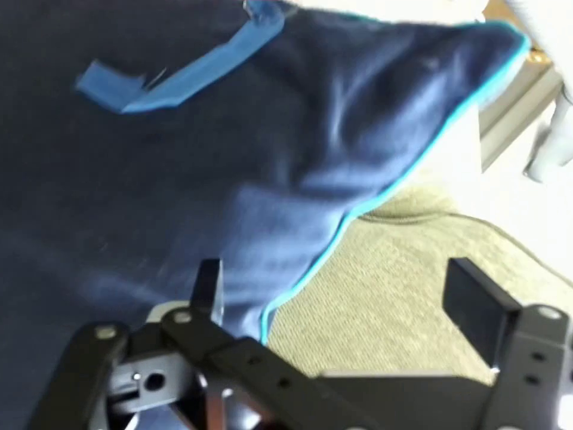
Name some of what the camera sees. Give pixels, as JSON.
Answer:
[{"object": "pillow", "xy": [107, 178]}]

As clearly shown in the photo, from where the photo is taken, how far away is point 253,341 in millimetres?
96

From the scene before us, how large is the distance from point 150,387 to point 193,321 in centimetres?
2.1

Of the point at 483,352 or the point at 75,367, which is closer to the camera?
the point at 75,367

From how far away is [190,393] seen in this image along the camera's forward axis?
11.3 centimetres

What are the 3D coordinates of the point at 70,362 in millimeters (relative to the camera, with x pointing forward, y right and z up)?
(93, -47, -32)

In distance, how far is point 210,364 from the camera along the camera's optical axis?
3.64 inches

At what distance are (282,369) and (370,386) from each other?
0.065ft

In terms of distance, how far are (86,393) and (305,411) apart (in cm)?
4.4

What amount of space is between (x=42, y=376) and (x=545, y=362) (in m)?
0.180

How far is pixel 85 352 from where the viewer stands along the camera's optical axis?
0.096 meters

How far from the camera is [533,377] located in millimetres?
89

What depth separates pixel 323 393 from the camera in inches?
3.09

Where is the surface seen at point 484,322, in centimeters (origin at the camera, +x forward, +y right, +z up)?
(14.0, 6.1, -3.3)

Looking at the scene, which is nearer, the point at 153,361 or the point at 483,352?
the point at 153,361

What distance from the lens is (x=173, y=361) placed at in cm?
11.0

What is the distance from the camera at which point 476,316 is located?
0.145 metres

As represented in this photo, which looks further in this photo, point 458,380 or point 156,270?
point 156,270
